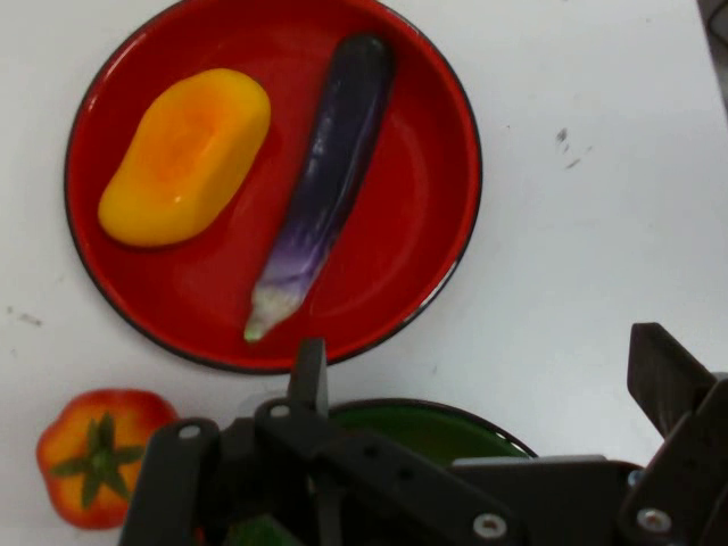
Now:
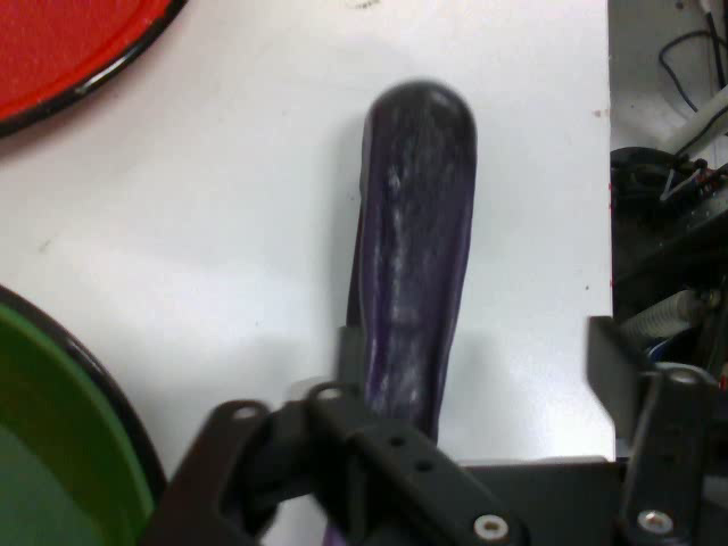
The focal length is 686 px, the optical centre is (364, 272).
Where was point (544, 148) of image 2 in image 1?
[710, 239]
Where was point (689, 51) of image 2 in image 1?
out of view
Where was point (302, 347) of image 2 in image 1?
[594, 404]
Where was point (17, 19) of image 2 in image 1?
[368, 242]
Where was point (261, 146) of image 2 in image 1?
[530, 282]
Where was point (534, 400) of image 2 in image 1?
out of view
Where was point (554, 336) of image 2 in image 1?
out of view
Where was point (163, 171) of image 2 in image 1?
[477, 313]
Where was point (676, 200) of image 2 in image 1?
out of view
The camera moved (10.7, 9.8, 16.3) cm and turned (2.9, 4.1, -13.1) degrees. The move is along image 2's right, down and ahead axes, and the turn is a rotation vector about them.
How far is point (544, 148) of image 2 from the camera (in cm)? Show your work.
In image 1: (710, 239)
Lens distortion: small
With the camera's turn undone = (710, 239) rotated by (-2.9, -4.1, 13.1) degrees = (646, 345)
Shift in y = 345 - 148 = 197 px
Pixels from centre = 345 - 272 = 73 px
Depth = (focal length * move down - pixels from centre * move ahead) / shift = (686 * 9.8 - 73 * 16.3) / 197 = (6722.8 - 1189.9) / 197 = 5532.9 / 197 = 28.1 cm
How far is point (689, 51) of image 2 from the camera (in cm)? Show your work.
In image 1: out of view, so can't triangulate
Estimated depth: about 98.2 cm
